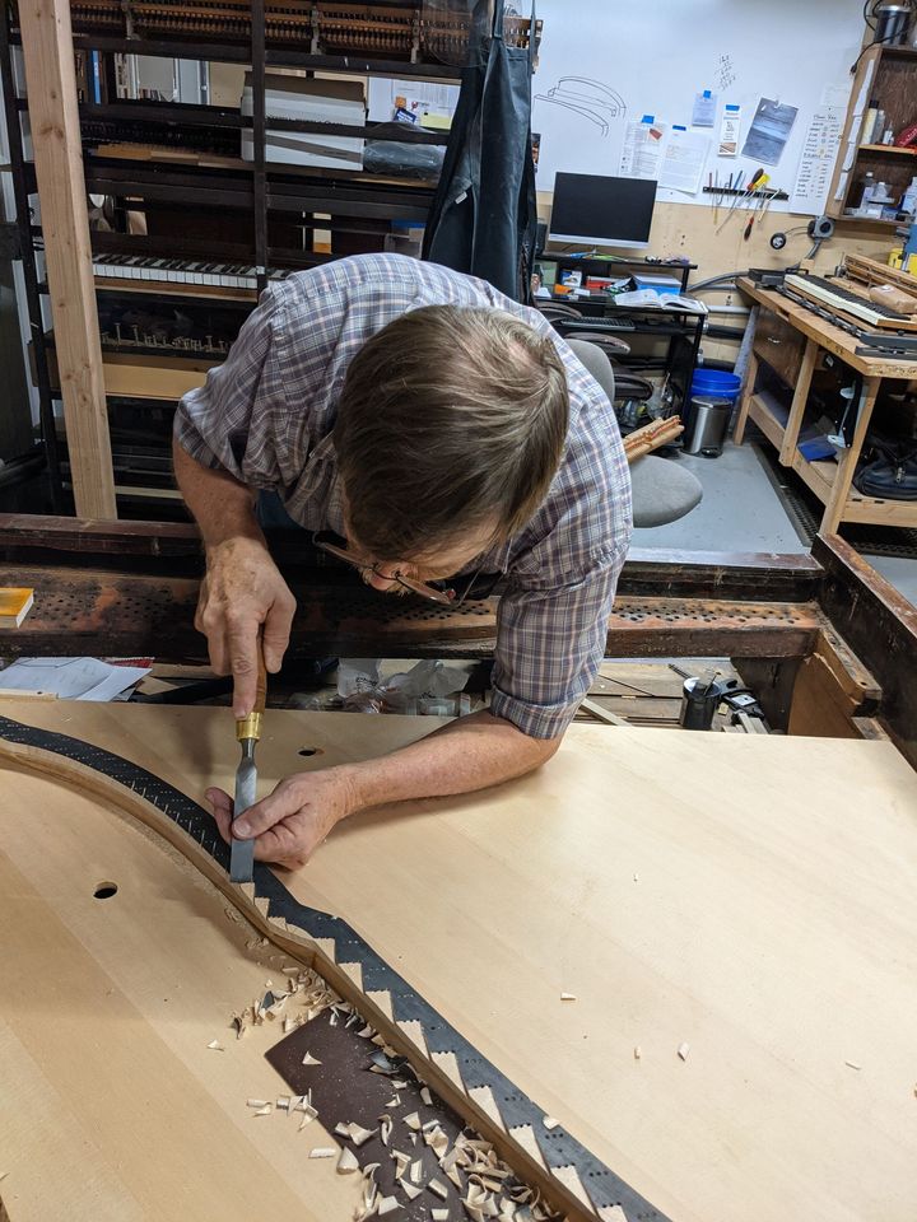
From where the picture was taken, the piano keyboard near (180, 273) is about 389 cm away.
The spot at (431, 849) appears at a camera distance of 192 cm.
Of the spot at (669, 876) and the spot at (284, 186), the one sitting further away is the spot at (284, 186).
